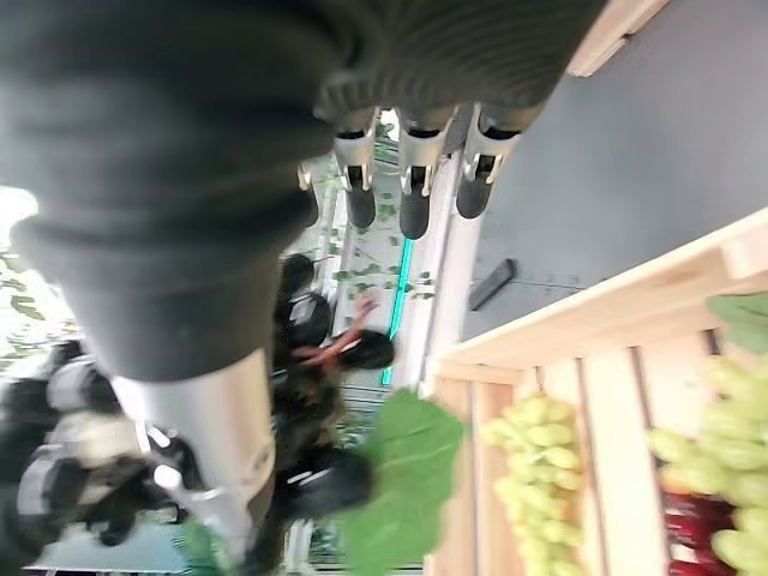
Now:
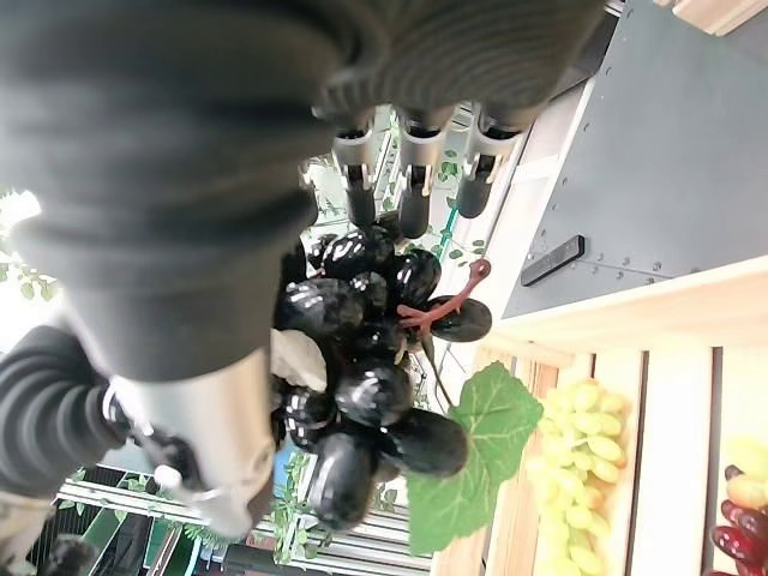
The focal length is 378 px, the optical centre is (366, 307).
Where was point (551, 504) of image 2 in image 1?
[526, 523]
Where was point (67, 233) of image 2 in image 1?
on the gripper
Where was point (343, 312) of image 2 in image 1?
moved
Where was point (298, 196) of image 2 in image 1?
on the gripper
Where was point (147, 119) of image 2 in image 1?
on the gripper
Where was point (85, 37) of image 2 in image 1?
on the gripper
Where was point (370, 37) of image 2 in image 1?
on the gripper
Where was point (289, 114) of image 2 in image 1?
on the gripper
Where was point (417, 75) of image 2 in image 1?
on the gripper
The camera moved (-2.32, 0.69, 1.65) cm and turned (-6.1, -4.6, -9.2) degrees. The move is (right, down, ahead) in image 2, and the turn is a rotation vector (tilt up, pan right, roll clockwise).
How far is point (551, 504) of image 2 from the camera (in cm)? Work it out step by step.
Same point in image 1: (526, 523)
Lens distortion: small
Without the rotation = (526, 523) rotated by (6.1, 4.6, 9.2) degrees = (519, 503)
Disparity in x = 519 - 551 = -32 px
Pixels from centre = 519 - 366 = 153 px
Depth = (focal length * move right - pixels from centre * move ahead) / disparity = (378 * (-2.32) - 153 * 1.65) / (-32) = (-876.96 - 252.45) / (-32) = -1129.41 / (-32) = 35.3 cm
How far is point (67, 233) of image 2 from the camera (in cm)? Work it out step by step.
Same point in image 1: it moves with the camera, so can't triangulate
Estimated depth ~ 5.3 cm
